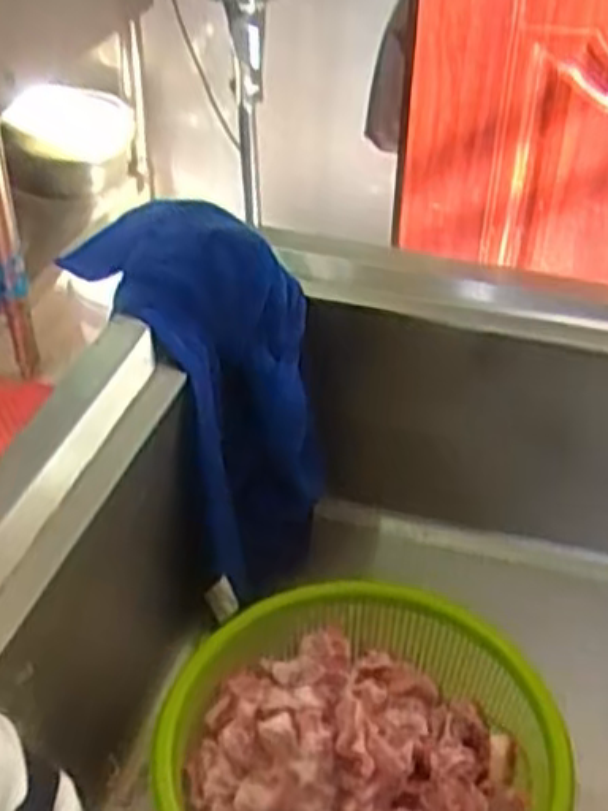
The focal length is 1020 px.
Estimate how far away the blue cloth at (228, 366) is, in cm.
91.2
